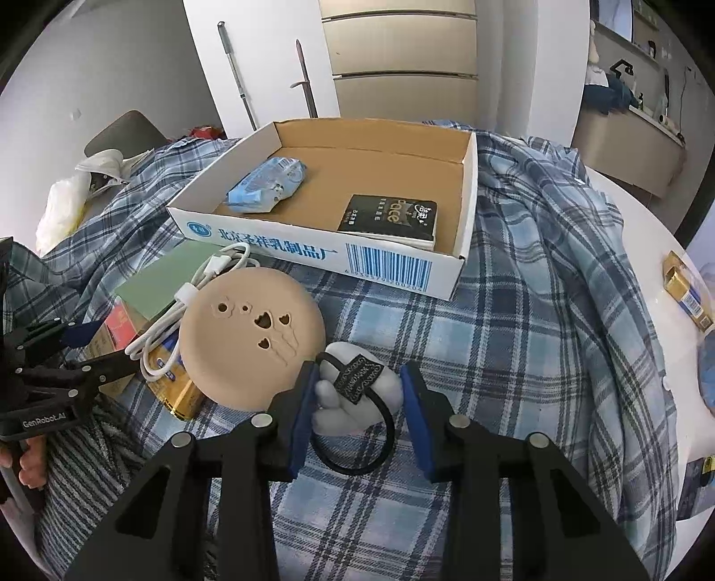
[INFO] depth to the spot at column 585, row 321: 5.0 inches
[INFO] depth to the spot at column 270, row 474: 2.5 inches
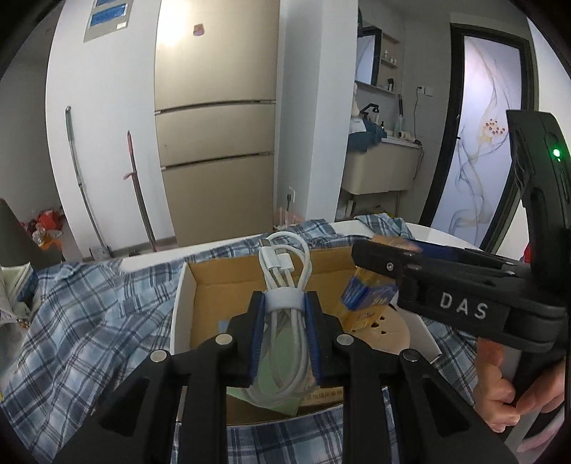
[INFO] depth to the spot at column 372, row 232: 16.5 inches
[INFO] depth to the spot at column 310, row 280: 11.4 inches
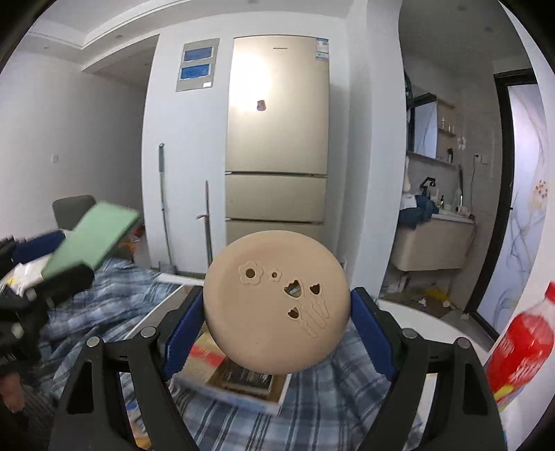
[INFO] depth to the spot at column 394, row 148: 41.2 inches
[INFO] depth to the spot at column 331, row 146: 59.1 inches
